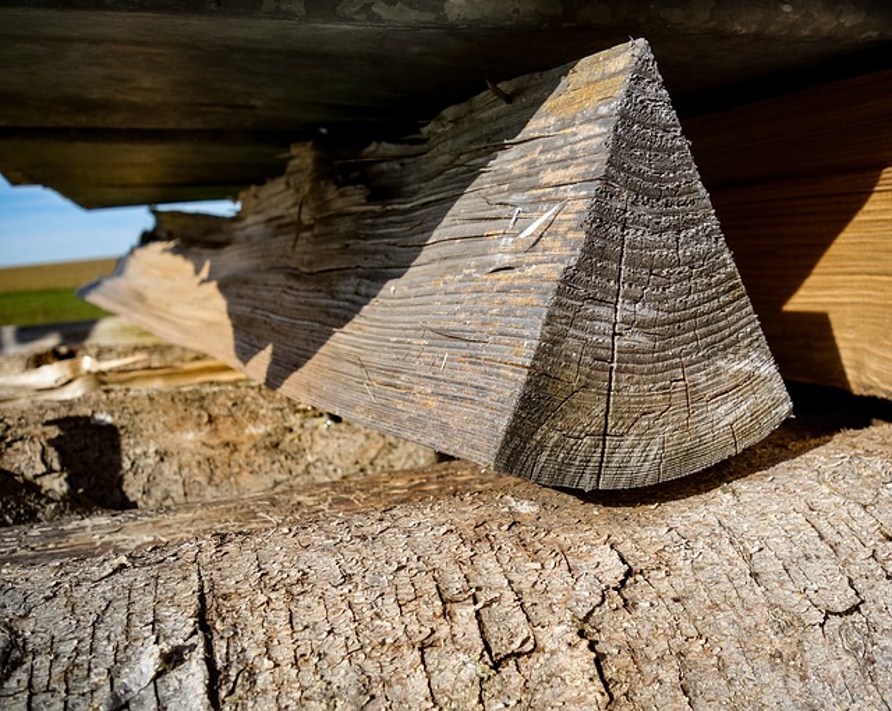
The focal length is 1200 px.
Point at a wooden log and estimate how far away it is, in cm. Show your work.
Location: (492, 286)
Edges: (91, 286), (749, 303)
Apparent size = sqrt((749 - 91)^2 + (303 - 286)^2) = 658 px
True size: about 32.0 cm
Distance from the camera = focal length * true size / apparent size = 1200 * 32.0 / 658 = 58.4 cm
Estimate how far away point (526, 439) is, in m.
0.544
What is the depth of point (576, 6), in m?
0.581
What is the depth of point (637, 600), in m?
0.524
